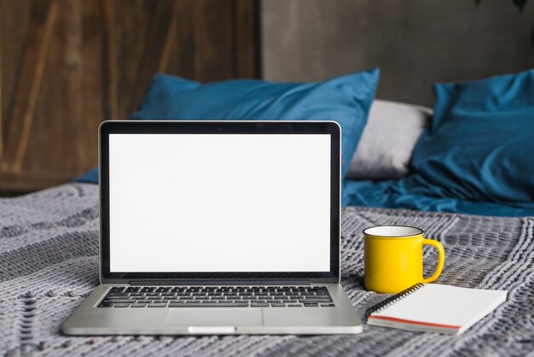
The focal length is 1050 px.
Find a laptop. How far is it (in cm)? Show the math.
Position in the image: (218, 231)
Edge pixels: (101, 241), (339, 220)
Apparent span = sqrt((339 - 101)**2 + (241 - 220)**2) = 239 px
Actual span ~ 31.8 cm
Distance from the camera = focal length * actual span / apparent span = 1050 * 31.8 / 239 = 139.7 cm
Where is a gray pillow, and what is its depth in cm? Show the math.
Position in the image: (388, 140)
Edge pixels: (362, 178), (413, 105)
Apparent span = sqrt((413 - 362)**2 + (178 - 105)**2) = 89 px
Actual span ~ 20.2 cm
Distance from the camera = focal length * actual span / apparent span = 1050 * 20.2 / 89 = 238.3 cm
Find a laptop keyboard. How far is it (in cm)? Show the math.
Position in the image: (217, 296)
Edge pixels: (98, 305), (330, 296)
Apparent span = sqrt((330 - 98)**2 + (305 - 296)**2) = 232 px
Actual span ~ 29.2 cm
Distance from the camera = focal length * actual span / apparent span = 1050 * 29.2 / 232 = 132.2 cm
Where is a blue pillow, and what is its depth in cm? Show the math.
Position in the image: (267, 104)
Edge pixels: (144, 102), (369, 104)
Apparent span = sqrt((369 - 144)**2 + (104 - 102)**2) = 225 px
Actual span ~ 50.0 cm
Distance from the camera = focal length * actual span / apparent span = 1050 * 50.0 / 225 = 233.3 cm
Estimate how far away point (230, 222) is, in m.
1.399
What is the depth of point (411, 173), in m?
2.332
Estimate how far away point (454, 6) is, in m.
2.930
